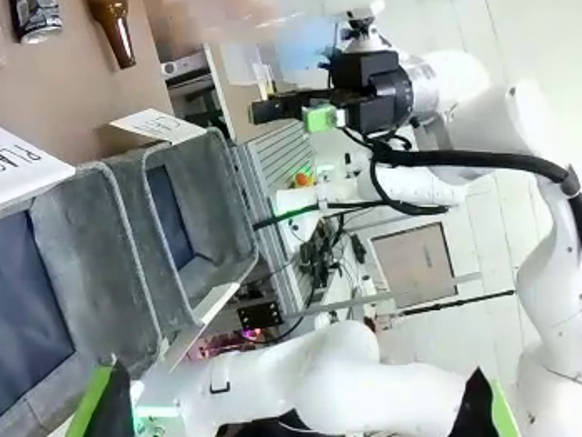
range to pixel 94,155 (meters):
0.748
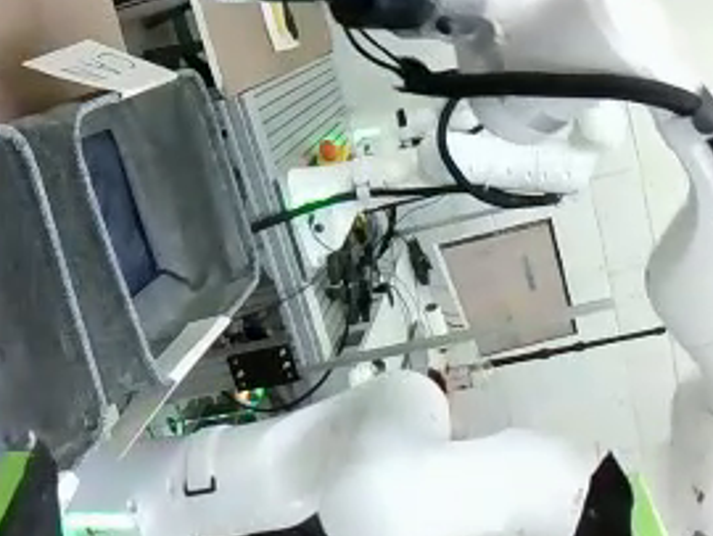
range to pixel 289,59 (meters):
2.322
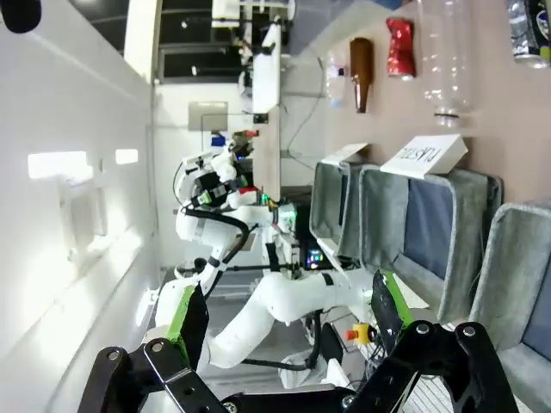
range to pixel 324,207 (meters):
0.962
